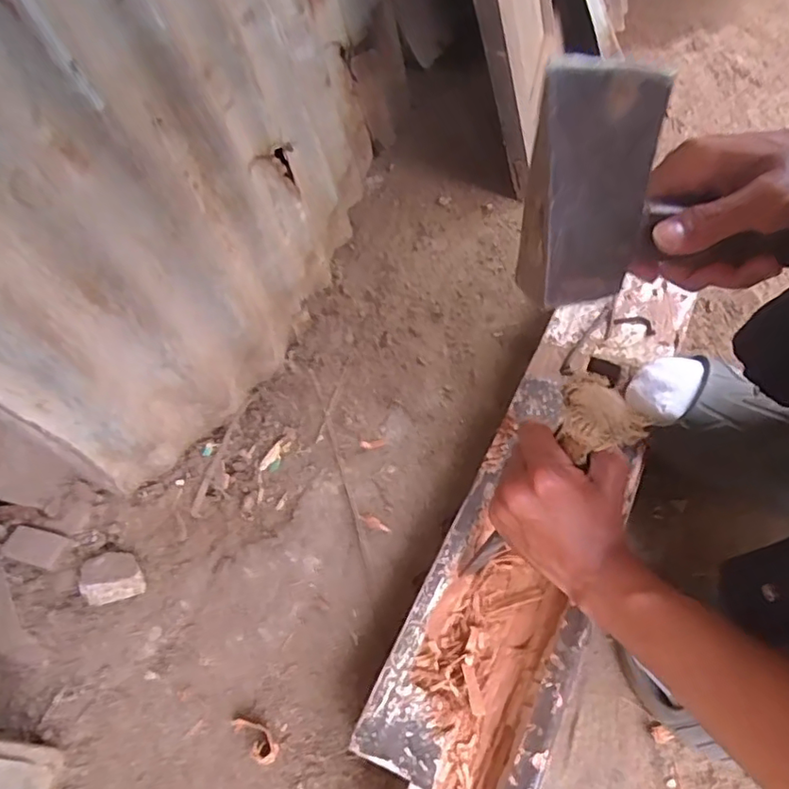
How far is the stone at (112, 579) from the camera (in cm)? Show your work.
Opposite edges: (77, 582), (146, 582)
True span ~ 6.5 cm
Span in the image = 146 - 77 = 69 px
Focal length ~ 590 px
Distance from the camera = focal length * true span / span in the image = 590 * 6.5 / 69 = 55.6 cm
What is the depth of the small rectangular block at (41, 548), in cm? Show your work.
Opposite edges: (7, 538), (63, 555)
True span ~ 5.8 cm
Span in the image = sqrt((63 - 7)**2 + (555 - 538)**2) = 59 px
Distance from the camera = focal length * true span / span in the image = 590 * 5.8 / 59 = 58.0 cm
